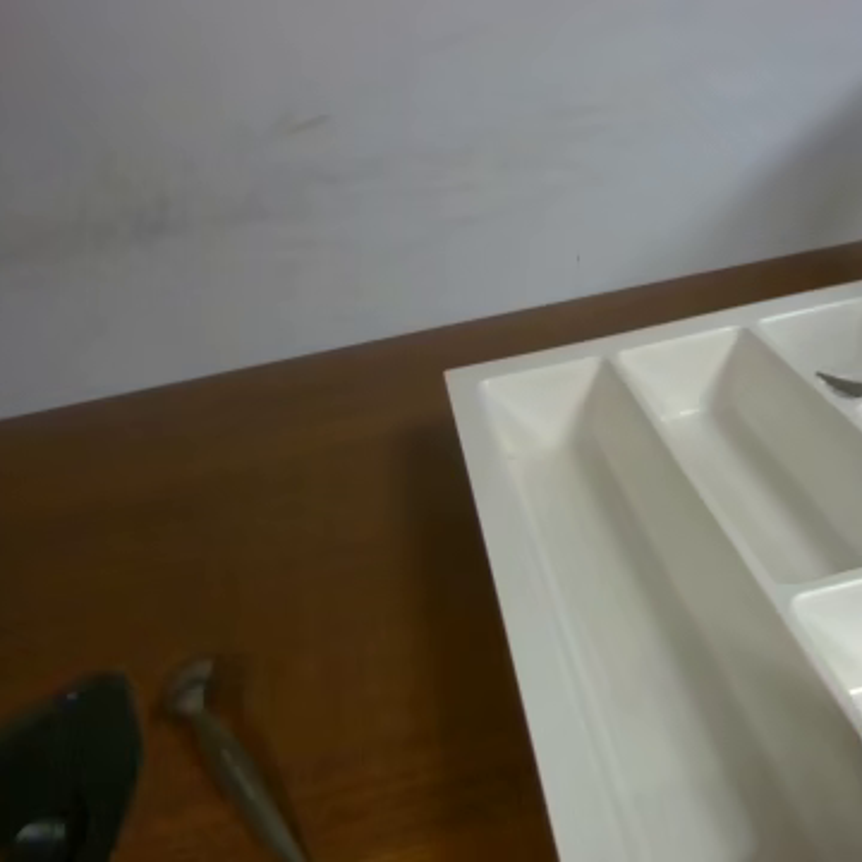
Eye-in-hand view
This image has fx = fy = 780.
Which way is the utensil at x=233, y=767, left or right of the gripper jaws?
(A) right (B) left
B

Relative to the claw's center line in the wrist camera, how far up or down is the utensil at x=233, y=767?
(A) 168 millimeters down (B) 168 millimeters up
A

